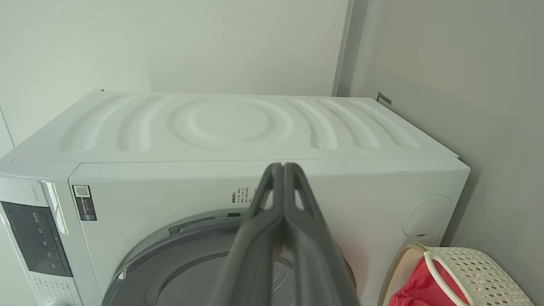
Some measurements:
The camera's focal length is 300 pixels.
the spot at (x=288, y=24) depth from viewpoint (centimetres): 94.9
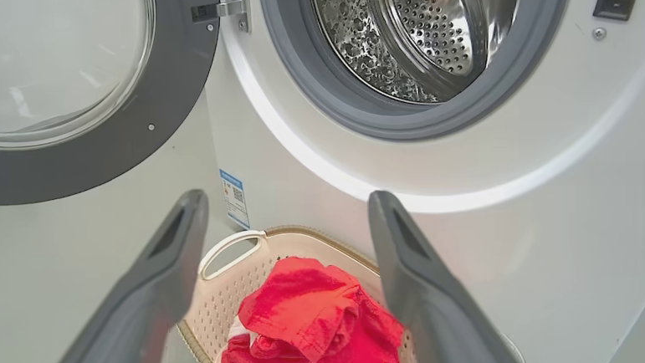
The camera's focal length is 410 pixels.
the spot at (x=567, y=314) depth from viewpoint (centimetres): 40.0
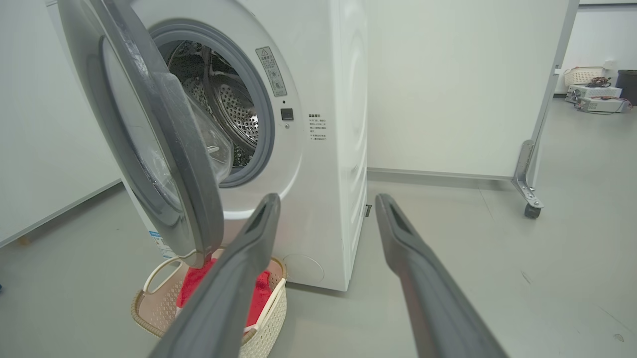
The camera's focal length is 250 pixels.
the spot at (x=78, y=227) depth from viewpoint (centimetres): 101.2
